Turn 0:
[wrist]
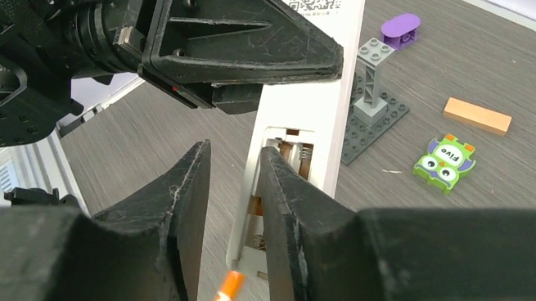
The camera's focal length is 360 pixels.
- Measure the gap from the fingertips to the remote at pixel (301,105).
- 0.035 m
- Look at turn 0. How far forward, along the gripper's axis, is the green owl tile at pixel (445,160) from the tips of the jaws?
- 0.151 m
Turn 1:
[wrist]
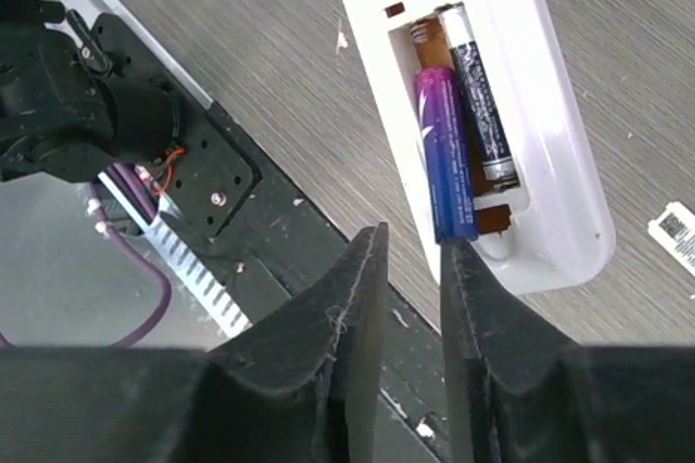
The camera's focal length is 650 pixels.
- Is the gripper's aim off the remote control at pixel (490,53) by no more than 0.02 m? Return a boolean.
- false
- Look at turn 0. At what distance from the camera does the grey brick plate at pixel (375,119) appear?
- 0.489 m
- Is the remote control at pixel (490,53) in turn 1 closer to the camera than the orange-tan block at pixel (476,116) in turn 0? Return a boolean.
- true
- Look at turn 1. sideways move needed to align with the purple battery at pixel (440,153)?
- right by 0.007 m
